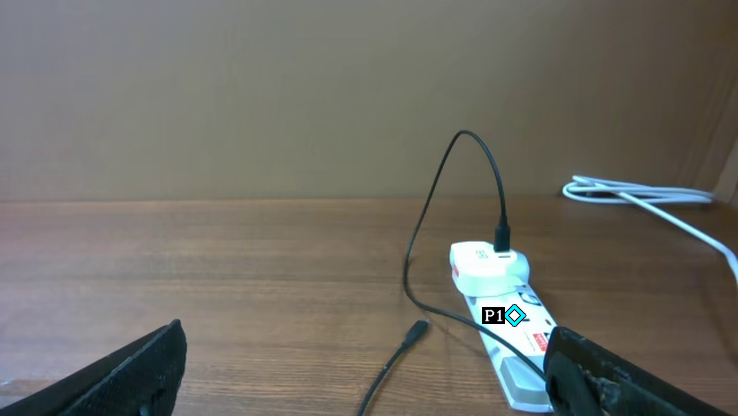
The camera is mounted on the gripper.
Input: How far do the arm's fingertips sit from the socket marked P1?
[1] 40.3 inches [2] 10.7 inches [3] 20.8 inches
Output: 2
